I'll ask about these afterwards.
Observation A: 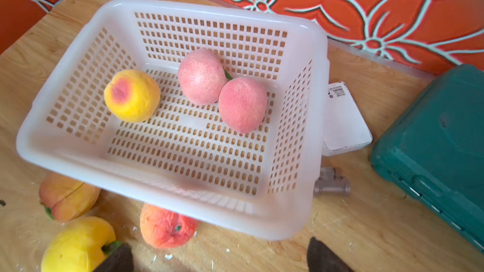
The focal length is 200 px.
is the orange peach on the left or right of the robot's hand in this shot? left
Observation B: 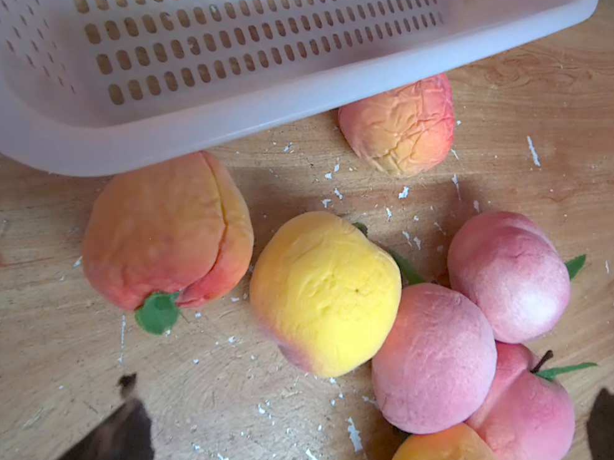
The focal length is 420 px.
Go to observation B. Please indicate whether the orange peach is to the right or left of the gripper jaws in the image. right
